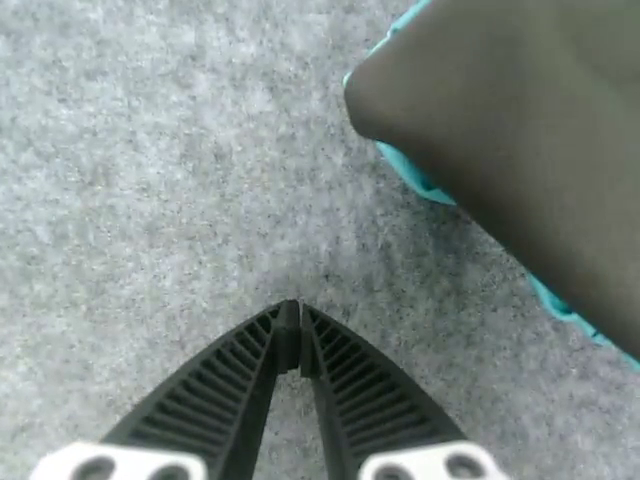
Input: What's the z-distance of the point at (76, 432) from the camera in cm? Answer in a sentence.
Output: The depth of the point at (76, 432) is 12.6cm.
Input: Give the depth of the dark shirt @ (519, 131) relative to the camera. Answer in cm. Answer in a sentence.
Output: The photo places the dark shirt @ (519, 131) at a depth of 8.3cm.
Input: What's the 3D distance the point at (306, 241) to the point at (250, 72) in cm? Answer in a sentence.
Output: Going straight from the point at (306, 241) to the point at (250, 72) covers 5.8cm.
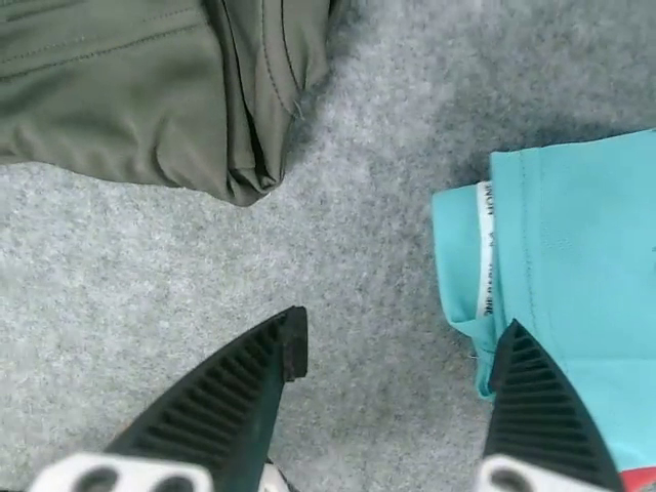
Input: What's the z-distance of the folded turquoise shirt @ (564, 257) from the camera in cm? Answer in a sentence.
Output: The depth of the folded turquoise shirt @ (564, 257) is 17.6cm.
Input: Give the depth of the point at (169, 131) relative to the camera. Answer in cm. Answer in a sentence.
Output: The photo places the point at (169, 131) at a depth of 18.6cm.
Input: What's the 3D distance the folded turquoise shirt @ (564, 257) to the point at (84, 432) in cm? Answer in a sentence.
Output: Going straight from the folded turquoise shirt @ (564, 257) to the point at (84, 432) covers 27.1cm.
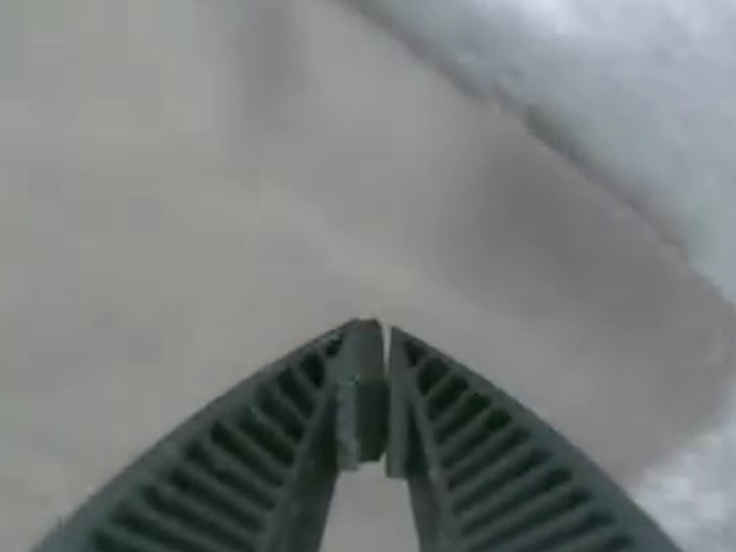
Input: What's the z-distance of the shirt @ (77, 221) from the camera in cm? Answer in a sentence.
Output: The depth of the shirt @ (77, 221) is 18.2cm.
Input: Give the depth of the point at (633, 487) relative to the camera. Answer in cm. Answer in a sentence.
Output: The photo places the point at (633, 487) at a depth of 20.0cm.
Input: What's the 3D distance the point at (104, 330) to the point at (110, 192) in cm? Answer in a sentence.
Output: Going straight from the point at (104, 330) to the point at (110, 192) covers 2.9cm.
